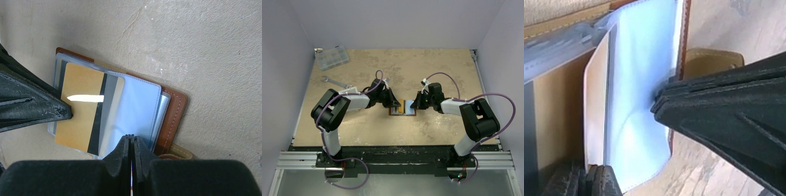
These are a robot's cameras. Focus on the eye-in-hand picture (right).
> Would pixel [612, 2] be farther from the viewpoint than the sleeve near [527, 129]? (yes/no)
yes
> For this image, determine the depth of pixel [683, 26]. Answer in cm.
The z-distance from the camera to pixel [683, 26] is 21.1 centimeters.
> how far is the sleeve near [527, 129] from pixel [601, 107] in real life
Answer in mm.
The Euclidean distance from pixel [601, 107] to the sleeve near [527, 129] measures 43 millimeters.
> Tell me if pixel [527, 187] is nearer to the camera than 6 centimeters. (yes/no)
no
